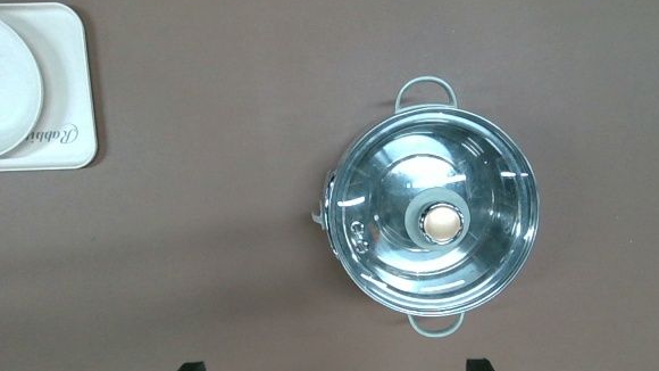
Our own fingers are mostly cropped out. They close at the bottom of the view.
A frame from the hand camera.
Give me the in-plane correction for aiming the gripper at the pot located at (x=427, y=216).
I'd say 7.6 centimeters to the right and 1.7 centimeters up.
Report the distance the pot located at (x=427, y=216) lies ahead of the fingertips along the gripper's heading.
29.0 centimeters from the fingertips.
